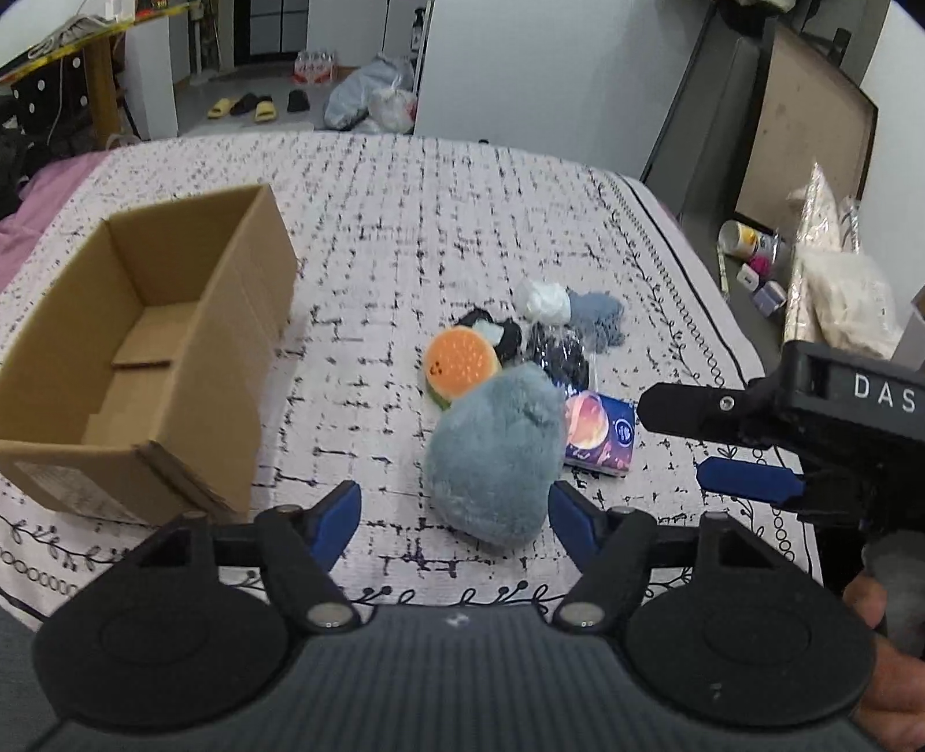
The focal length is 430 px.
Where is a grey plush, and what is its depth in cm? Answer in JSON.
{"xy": [492, 463], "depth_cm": 20.2}
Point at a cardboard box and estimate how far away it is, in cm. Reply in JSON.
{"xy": [133, 374], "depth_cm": 25.3}
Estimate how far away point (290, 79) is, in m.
1.983
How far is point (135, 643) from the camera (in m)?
0.042
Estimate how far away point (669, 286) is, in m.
0.436
